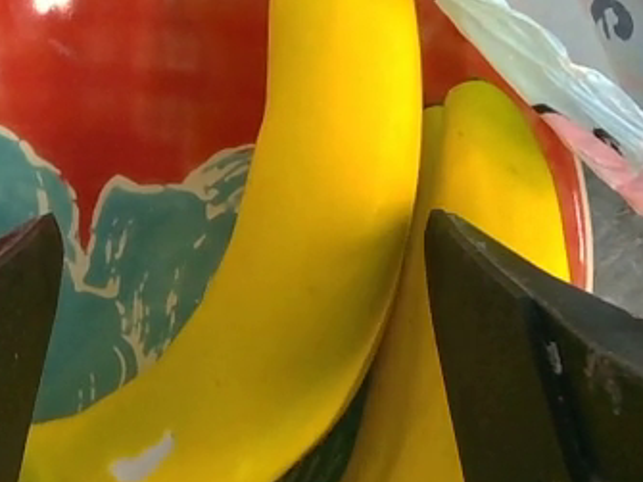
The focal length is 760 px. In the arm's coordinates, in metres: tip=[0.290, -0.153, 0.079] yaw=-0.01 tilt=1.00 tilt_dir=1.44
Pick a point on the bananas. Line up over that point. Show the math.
Bananas: at (327, 158)
Going straight down, the gripper lands at: (242, 235)
Offset right in the picture ≈ 0.015 m
Offset up in the picture ≈ 0.014 m
Picture right, in the arm's axes = (cos(yaw), sin(yaw)) = (cos(-0.01), sin(-0.01)) = (1.000, -0.010)
Picture up, in the arm's axes = (-sin(yaw), cos(yaw)) = (0.010, 1.000)
Move = offset right · picture right + offset up · picture up = 0.015 · (1.000, -0.010) + 0.014 · (0.010, 1.000) = (0.015, 0.014) m
Target = tip + move = (0.290, -0.153) + (0.015, 0.014) = (0.305, -0.139) m
Distance to move = √(0.015² + 0.014²) = 0.021 m
Lined up before the move (within 0.02 m)? 0.021 ≥ 0.02, so no
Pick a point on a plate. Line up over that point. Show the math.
Plate: at (10, 24)
Going straight down, the gripper lands at: (242, 235)
Offset right in the picture ≈ -0.052 m
Offset up in the picture ≈ 0.053 m
Picture right, in the arm's axes = (cos(yaw), sin(yaw)) = (cos(-0.01), sin(-0.01)) = (1.000, -0.010)
Picture up, in the arm's axes = (-sin(yaw), cos(yaw)) = (0.010, 1.000)
Move = offset right · picture right + offset up · picture up = -0.052 · (1.000, -0.010) + 0.053 · (0.010, 1.000) = (-0.051, 0.054) m
Target = tip + move = (0.290, -0.153) + (-0.051, 0.054) = (0.239, -0.099) m
Distance to move = √((-0.051)² + 0.054²) = 0.074 m
Lined up before the move (within 0.02 m)? 0.074 ≥ 0.02, so no
